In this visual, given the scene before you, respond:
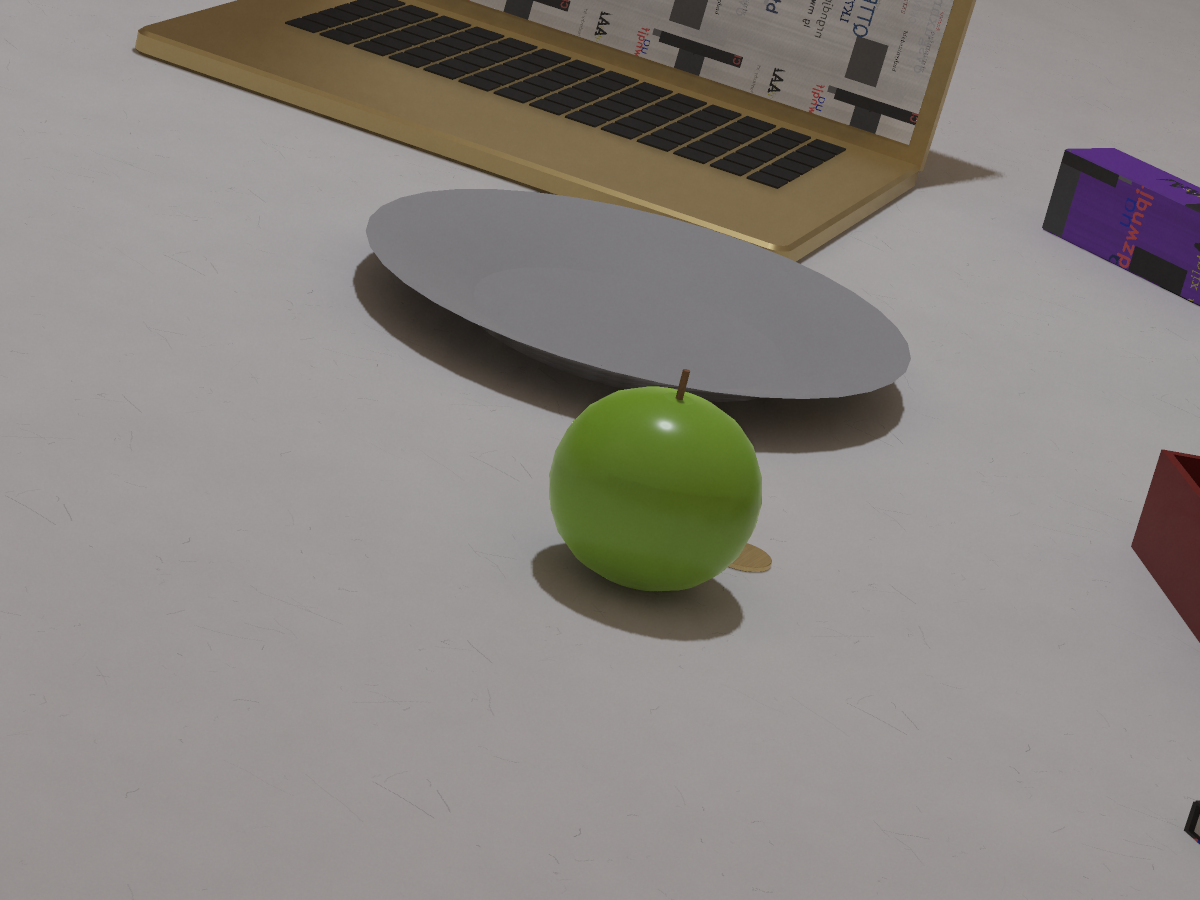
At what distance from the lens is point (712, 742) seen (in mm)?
1063

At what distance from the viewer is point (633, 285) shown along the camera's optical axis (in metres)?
1.468

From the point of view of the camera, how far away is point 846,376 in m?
1.388

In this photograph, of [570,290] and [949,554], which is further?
[570,290]

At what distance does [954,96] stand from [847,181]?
300 millimetres

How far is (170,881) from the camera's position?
0.901m

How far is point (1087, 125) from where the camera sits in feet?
6.476

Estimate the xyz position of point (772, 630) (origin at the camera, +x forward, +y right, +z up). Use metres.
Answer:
(1.158, 0.057, -0.060)

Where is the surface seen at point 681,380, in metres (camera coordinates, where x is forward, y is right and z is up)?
(1.147, 0.027, 0.023)

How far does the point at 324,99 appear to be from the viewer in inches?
63.27

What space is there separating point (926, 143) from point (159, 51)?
1.271 feet

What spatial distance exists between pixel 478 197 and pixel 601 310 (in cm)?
9.1

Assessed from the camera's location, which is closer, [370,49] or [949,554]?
[949,554]

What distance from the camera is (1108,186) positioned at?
1.701 m

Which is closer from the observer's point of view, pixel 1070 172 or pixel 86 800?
pixel 86 800

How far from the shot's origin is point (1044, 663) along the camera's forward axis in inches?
46.79

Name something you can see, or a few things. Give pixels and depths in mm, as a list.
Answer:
- plate [637,296]: 1455 mm

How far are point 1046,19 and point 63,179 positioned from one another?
961 mm
